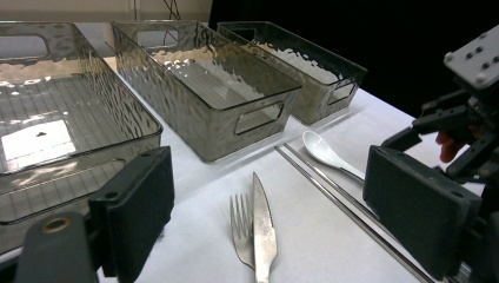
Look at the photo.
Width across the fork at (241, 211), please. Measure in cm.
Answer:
1.9
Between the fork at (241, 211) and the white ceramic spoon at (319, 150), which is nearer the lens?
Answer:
fork
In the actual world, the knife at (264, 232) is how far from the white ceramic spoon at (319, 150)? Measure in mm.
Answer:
160
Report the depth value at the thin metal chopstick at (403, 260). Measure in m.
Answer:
0.257
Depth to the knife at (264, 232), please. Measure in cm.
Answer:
23.4
